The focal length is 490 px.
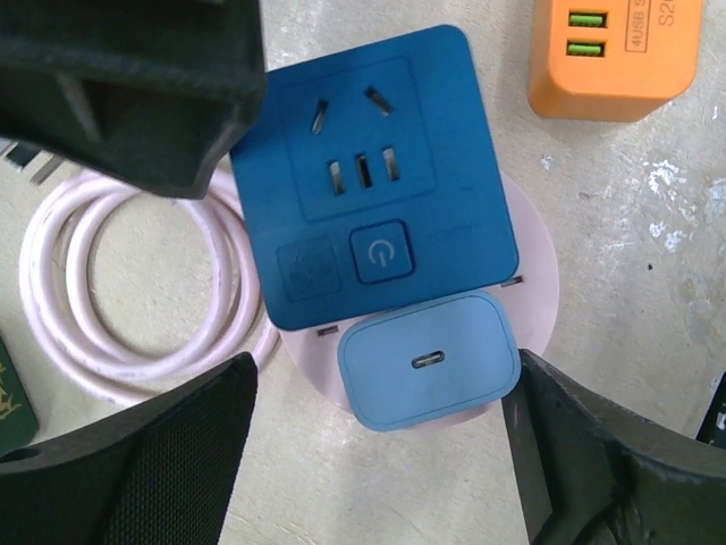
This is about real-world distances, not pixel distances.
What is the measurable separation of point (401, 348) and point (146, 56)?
0.252 ft

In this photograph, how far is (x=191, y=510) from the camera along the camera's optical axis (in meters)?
0.10

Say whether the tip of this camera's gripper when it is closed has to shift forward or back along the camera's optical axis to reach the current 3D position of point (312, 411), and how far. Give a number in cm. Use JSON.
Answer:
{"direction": "forward", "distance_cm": 5.8}

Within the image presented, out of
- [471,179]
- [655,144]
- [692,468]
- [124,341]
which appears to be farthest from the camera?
[124,341]

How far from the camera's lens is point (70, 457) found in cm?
7.4

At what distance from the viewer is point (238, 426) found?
13.1 centimetres

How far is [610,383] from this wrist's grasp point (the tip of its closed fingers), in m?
0.10

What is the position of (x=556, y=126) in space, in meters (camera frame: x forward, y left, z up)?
(0.185, -0.076, 0.057)

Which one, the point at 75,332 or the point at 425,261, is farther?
the point at 75,332

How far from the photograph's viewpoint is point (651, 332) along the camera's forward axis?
0.18 meters

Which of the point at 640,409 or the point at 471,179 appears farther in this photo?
the point at 640,409

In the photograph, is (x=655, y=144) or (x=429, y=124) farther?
(x=655, y=144)

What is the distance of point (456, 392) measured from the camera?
0.368ft

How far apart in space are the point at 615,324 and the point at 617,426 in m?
0.12

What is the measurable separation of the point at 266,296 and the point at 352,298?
0.02 metres

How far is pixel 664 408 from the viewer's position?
18.4 centimetres

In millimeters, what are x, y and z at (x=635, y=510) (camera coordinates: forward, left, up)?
(62, -37, -33)

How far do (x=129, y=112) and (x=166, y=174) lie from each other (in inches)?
0.77

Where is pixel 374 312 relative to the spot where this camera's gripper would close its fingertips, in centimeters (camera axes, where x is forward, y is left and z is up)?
(-3.6, 0.4, 1.6)

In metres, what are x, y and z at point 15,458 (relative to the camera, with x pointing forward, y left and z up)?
(0.077, 0.051, -0.028)

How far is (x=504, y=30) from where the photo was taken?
0.19 m

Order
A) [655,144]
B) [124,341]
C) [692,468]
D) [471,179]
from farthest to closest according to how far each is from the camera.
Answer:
[124,341] > [655,144] > [471,179] > [692,468]

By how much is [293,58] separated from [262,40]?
14.2 centimetres

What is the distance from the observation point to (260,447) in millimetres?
210

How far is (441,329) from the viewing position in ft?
0.37

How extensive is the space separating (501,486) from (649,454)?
0.14 meters

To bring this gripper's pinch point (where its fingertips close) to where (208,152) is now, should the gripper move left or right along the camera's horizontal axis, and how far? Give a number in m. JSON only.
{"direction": "left", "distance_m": 0.039}
